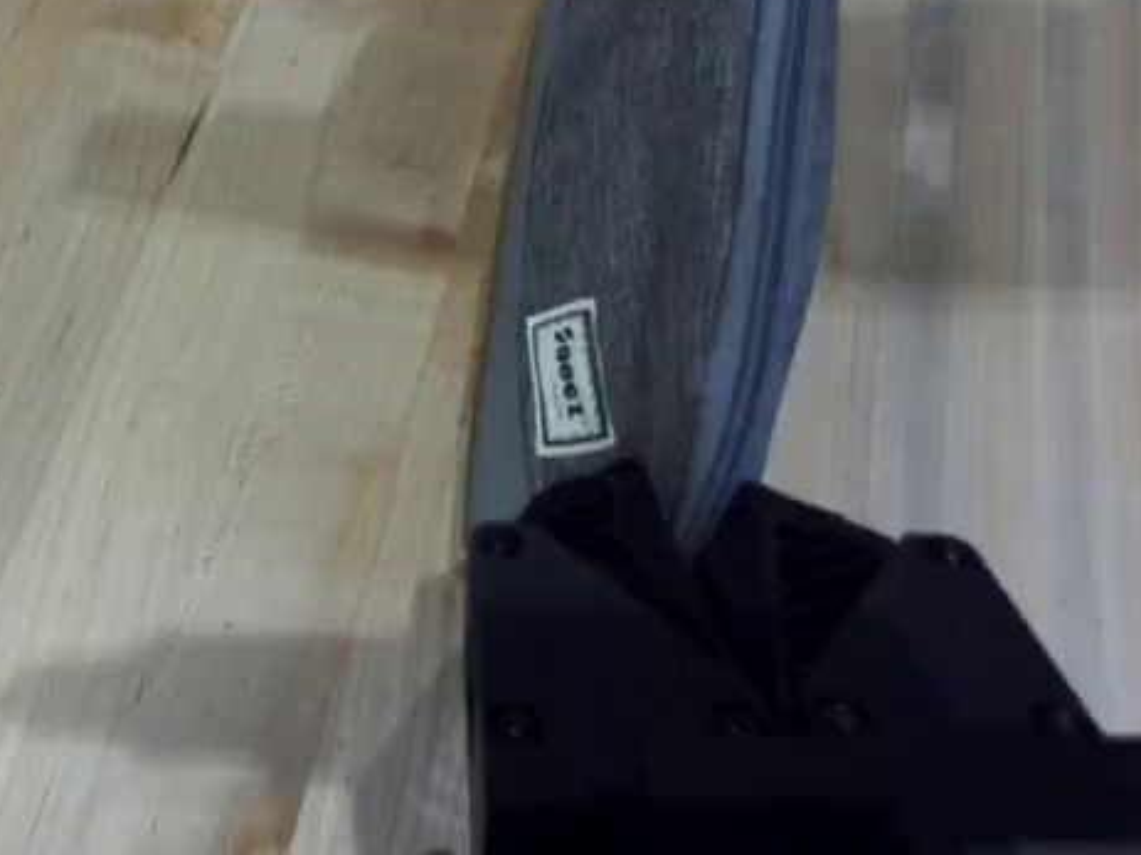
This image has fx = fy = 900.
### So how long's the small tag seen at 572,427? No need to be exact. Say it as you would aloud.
Four centimetres

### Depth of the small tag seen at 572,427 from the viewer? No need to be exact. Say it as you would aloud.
Twenty-one centimetres

